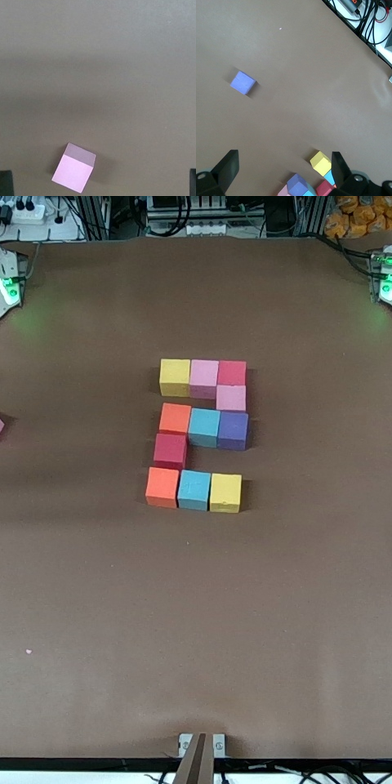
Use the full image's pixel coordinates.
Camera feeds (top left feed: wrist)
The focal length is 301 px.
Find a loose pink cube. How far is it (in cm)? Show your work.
Location: (73, 169)
Endpoints: (66, 187), (83, 148)
Span in pixels = √((83 - 66)² + (187 - 148)²) = 43 px
Real span ≈ 7.9 cm
Distance = focal length × real span / span in pixels = 301 × 7.9 / 43 = 55.3 cm
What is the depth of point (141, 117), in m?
0.614
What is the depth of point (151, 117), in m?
0.613
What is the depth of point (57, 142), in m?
0.623
